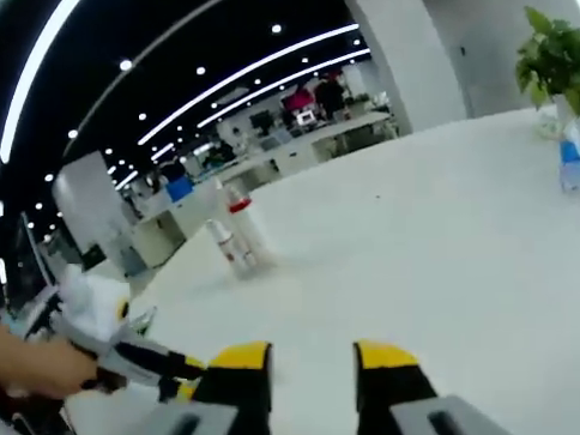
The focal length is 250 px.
Tell me how much more distant the spot at [479, 159] is than the spot at [374, 261]. I need it in inches. 4.9 inches
depth of the spot at [458, 56]
I need it in inches. 83.8 inches
I need to know if the spot at [390, 257] is closer than 8 inches to the camera. Write 1 for yes and 0 for no. 0
Which is nearer to the camera, would you say: the spot at [101, 182] or the spot at [366, 124]? the spot at [366, 124]
Give me the direct distance from the spot at [390, 257] to the spot at [479, 159]. I need it in inches. 15.0 inches
please estimate depth for the spot at [161, 382]
I need it in inches. 8.6 inches
How far is it from the spot at [458, 56] over to the spot at [101, 182], in inches? 235.0 inches
